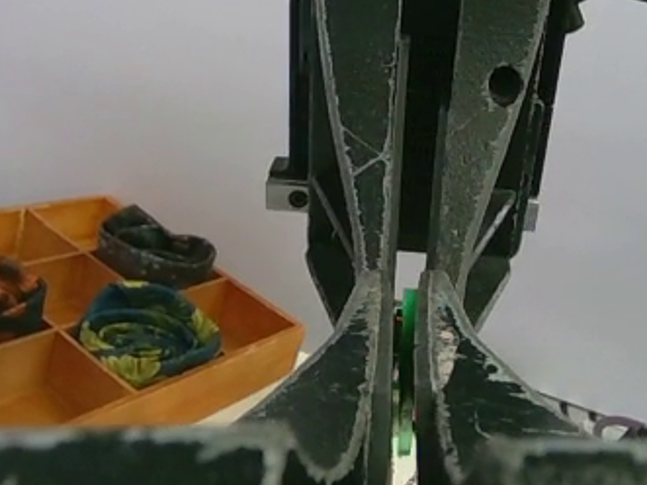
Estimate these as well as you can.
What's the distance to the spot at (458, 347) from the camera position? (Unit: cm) The spot at (458, 347) appears at a camera distance of 10.3cm.
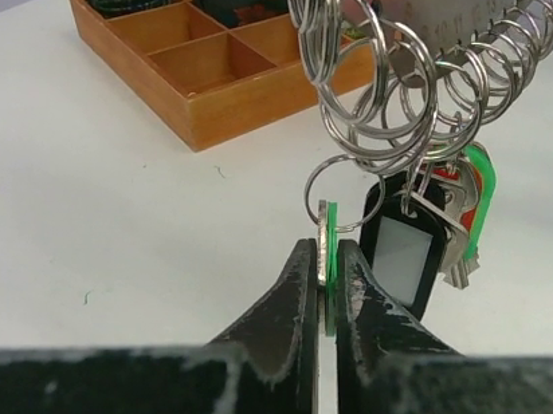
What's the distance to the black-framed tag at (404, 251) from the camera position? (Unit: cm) The black-framed tag at (404, 251) appears at a camera distance of 14.4cm.
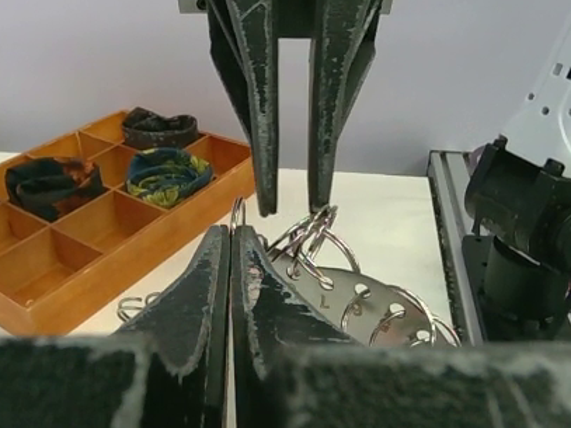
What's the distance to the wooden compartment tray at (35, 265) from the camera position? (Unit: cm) The wooden compartment tray at (35, 265) appears at a camera distance of 52.3cm.
